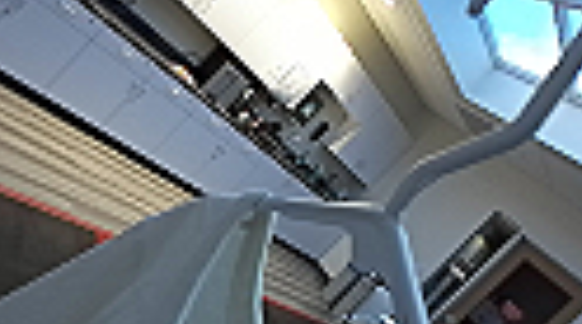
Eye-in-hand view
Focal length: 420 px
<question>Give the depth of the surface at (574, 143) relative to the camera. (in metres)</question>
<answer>4.12 m</answer>
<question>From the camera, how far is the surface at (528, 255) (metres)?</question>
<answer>4.61 m</answer>
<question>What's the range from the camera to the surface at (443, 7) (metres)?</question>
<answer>4.53 m</answer>
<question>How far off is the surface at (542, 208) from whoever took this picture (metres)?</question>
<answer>4.84 m</answer>
